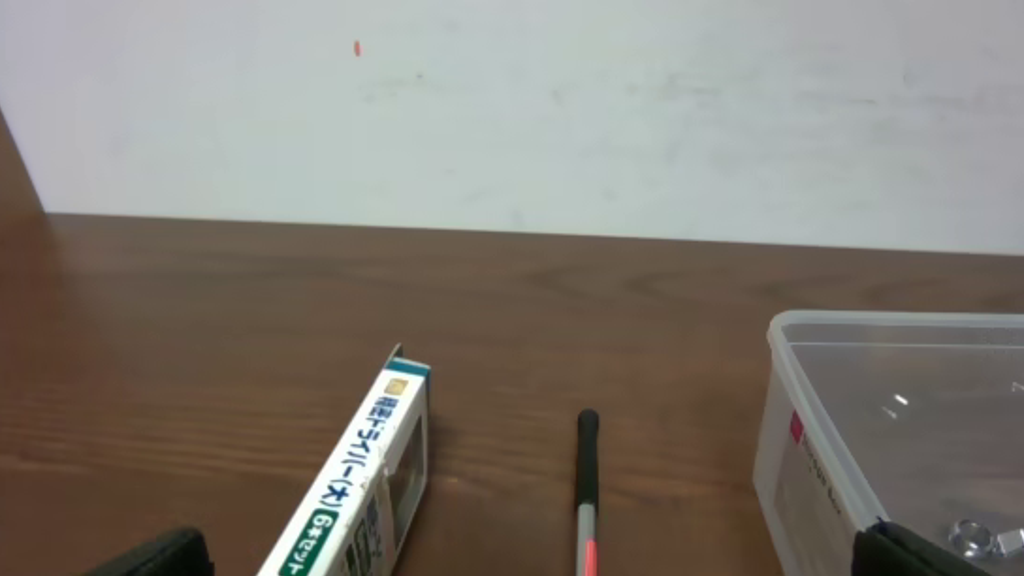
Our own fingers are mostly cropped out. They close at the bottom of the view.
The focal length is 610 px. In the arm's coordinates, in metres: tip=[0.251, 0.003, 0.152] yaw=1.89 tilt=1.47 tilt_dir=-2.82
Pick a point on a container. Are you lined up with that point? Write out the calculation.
Container: at (947, 416)
Spot straight below the gripper: below the image
Gap right in the image ≈ 0.216 m
Gap up in the image ≈ 0.191 m
Image right, in the arm's axes = (cos(yaw), sin(yaw)) = (cos(1.89), sin(1.89)) = (-0.314, 0.949)
Image up, in the arm's axes = (-sin(yaw), cos(yaw)) = (-0.949, -0.314)
Move = gap right × image right + gap up × image up = 0.216 × (-0.314, 0.949) + 0.191 × (-0.949, -0.314) = (-0.249, 0.145) m
Target = tip + move = (0.251, 0.003) + (-0.249, 0.145) = (0.002, 0.148) m
Length of the move = √((-0.249)² + 0.145²) = 0.288 m
Lined up (within 0.02 m)? 0.288 ≥ 0.02, so no
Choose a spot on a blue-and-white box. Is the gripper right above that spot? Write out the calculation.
Blue-and-white box: at (332, 561)
Spot straight below the gripper: below the image
Gap right in the image ≈ -0.069 m
Gap up in the image ≈ 0.068 m
Image right, in the arm's axes = (cos(yaw), sin(yaw)) = (cos(1.89), sin(1.89)) = (-0.314, 0.949)
Image up, in the arm's axes = (-sin(yaw), cos(yaw)) = (-0.949, -0.314)
Move = gap right × image right + gap up × image up = -0.069 × (-0.314, 0.949) + 0.068 × (-0.949, -0.314) = (-0.043, -0.087) m
Target = tip + move = (0.251, 0.003) + (-0.043, -0.087) = (0.208, -0.084) m
Length of the move = √((-0.043)² + (-0.087)²) = 0.097 m
Lined up (within 0.02 m)? 0.097 ≥ 0.02, so no
